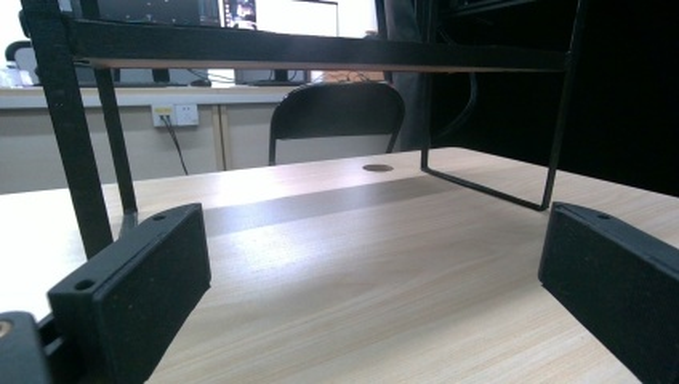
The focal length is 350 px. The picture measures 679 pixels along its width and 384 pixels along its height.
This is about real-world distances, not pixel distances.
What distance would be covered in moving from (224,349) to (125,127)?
1.486m

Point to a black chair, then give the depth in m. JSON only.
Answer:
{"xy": [337, 120], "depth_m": 1.117}

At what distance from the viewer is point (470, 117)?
1.673 metres

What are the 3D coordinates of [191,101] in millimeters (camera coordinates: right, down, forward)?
(-648, -398, 1519)

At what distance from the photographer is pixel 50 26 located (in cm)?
20.1

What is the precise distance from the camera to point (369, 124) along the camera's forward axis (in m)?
1.159

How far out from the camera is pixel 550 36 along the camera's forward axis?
1.194 m

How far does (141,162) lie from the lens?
148.4cm

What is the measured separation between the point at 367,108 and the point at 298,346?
3.128ft

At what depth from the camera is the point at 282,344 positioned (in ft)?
0.764

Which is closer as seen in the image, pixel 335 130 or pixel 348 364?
pixel 348 364

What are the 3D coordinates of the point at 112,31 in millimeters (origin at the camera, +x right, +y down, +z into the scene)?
(-135, -96, 206)

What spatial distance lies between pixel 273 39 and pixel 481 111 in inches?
60.92

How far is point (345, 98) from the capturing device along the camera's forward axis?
1053 millimetres

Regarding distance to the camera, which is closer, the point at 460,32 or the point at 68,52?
the point at 68,52

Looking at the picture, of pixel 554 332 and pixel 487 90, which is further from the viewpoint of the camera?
pixel 487 90

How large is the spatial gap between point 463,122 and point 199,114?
1.211 metres

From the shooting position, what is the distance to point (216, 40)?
0.235m
